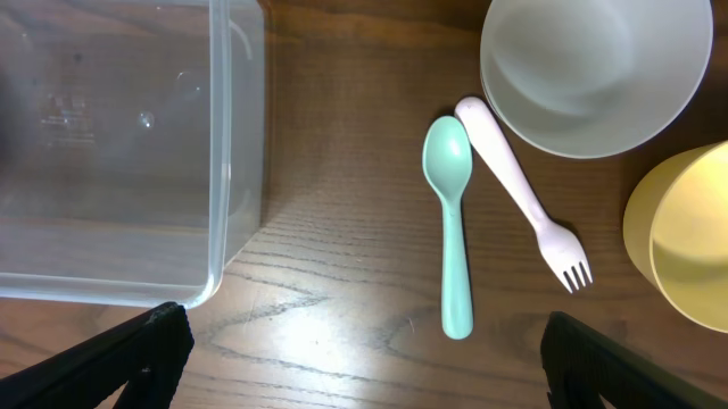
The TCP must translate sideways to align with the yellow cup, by 21 cm to the right.
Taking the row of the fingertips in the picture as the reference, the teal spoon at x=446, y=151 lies above it.
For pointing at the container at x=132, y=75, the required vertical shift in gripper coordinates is up.
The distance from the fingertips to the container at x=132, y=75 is 26 cm.
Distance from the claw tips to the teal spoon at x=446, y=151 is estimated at 18 cm.
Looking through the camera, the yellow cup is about 25 cm away.
